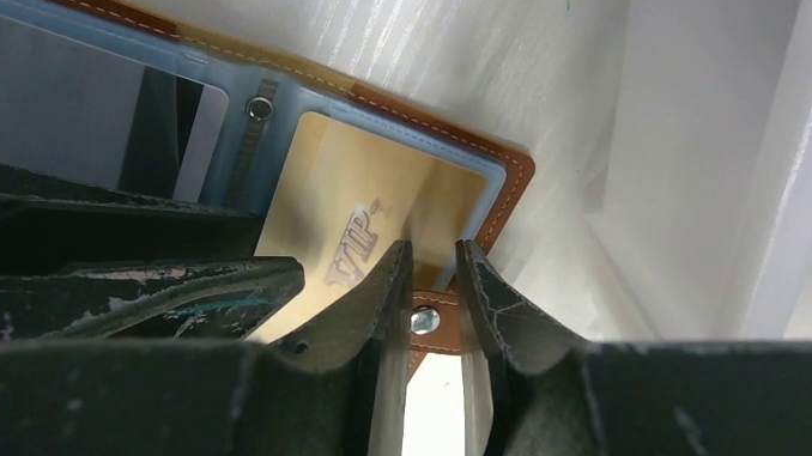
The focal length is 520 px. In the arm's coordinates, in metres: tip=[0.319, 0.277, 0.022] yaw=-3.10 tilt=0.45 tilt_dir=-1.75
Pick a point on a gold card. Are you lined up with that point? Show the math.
Gold card: pixel (368, 194)
Spot straight below the gripper: (431, 240)
Error right in the image ≈ -0.017 m
Error up in the image ≈ 0.017 m
Image right, in the arm's axes = (cos(yaw), sin(yaw)) = (cos(-3.10), sin(-3.10)) = (-0.999, -0.042)
Image up, in the arm's axes = (-sin(yaw), cos(yaw)) = (0.042, -0.999)
Move = error right * image right + error up * image up = -0.017 * (-0.999, -0.042) + 0.017 * (0.042, -0.999) = (0.018, -0.016) m
New position = tip + move = (0.319, 0.277) + (0.018, -0.016) = (0.337, 0.261) m
Distance to move = sqrt(0.018^2 + (-0.016)^2) = 0.024 m
Lined up (within 0.02 m)? 0.024 >= 0.02, so no
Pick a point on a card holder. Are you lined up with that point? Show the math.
Card holder: pixel (96, 93)
Spot straight below the gripper: (431, 240)
Error right in the image ≈ -0.077 m
Error up in the image ≈ 0.049 m
Image right, in the arm's axes = (cos(yaw), sin(yaw)) = (cos(-3.10), sin(-3.10)) = (-0.999, -0.042)
Image up, in the arm's axes = (-sin(yaw), cos(yaw)) = (0.042, -0.999)
Move = error right * image right + error up * image up = -0.077 * (-0.999, -0.042) + 0.049 * (0.042, -0.999) = (0.079, -0.046) m
New position = tip + move = (0.319, 0.277) + (0.079, -0.046) = (0.398, 0.231) m
Distance to move = sqrt(0.079^2 + (-0.046)^2) = 0.091 m
Lined up (within 0.02 m)? 0.091 >= 0.02, so no
